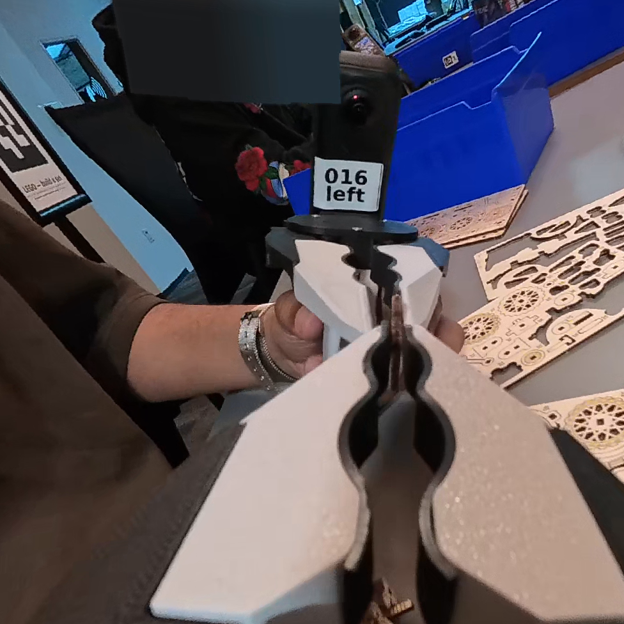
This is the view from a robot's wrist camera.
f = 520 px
Q: What's the camera's distance to the spot at pixel (477, 243)? Answer in centimetres. Tell me briefly.
A: It's 46.8 cm away.
Q: From the camera's point of view, how much farther is the spot at pixel (601, 440) than the spot at pixel (448, 586)? Answer in centimetres. Tell me briefly.
A: 14.7 cm behind.
Q: Find the depth of the spot at pixel (226, 533). Answer in centimetres. Tell me briefly.
A: About 7.4 cm from the camera.
Q: I'd like to know the distance between the spot at pixel (534, 107) and the spot at pixel (226, 533). Answer in centimetres. Tell me briefly.
A: Around 61.3 cm, point to point.
